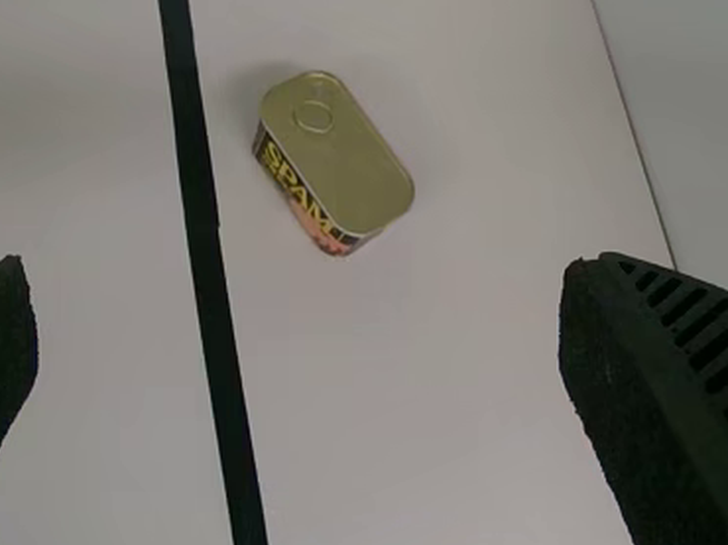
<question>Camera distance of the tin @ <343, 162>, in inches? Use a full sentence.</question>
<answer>The tin @ <343, 162> sits 17.0 in from the camera.</answer>
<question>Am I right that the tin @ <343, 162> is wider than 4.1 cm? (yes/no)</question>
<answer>Yes</answer>
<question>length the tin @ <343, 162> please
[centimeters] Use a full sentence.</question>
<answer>Taking its longest dimension, the tin @ <343, 162> measures about 10.3 cm.</answer>
